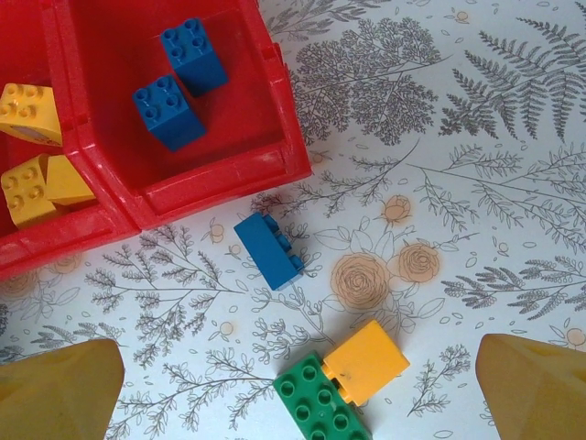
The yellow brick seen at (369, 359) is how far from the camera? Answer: Approx. 202 mm
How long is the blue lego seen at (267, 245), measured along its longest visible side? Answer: Approx. 47 mm
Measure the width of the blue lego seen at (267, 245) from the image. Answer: Approx. 24 mm
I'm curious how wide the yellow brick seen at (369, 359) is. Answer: Approx. 38 mm
